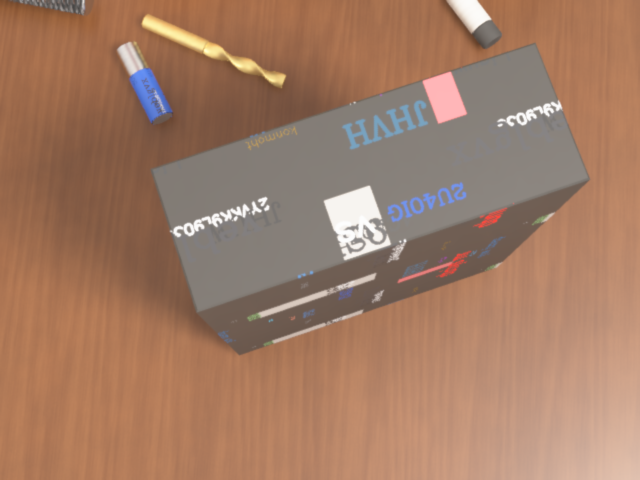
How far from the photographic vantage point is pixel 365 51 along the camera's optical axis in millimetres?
635

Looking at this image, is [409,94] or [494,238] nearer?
[409,94]

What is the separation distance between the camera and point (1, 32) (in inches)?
25.07

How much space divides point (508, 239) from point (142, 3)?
0.286 metres

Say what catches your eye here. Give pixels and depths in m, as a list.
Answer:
- battery (144, 83): 0.616 m

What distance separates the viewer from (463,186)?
0.398 meters

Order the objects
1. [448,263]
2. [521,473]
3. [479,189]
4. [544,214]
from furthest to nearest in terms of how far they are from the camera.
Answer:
[521,473]
[448,263]
[544,214]
[479,189]

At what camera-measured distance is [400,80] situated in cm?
63.1

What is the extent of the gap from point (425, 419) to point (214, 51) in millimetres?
252

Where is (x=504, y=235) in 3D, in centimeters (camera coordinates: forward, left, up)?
(47.6, -8.5, 0.2)

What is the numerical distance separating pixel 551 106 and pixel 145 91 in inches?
11.37

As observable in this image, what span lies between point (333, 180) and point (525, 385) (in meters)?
0.253

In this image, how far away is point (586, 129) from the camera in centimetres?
62.6

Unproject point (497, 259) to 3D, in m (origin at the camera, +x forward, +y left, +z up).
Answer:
(0.567, -0.097, -0.011)

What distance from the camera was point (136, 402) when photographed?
1.954 feet

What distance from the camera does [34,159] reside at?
62.2 centimetres

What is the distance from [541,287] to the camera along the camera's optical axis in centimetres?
60.8

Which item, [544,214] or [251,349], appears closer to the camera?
[544,214]
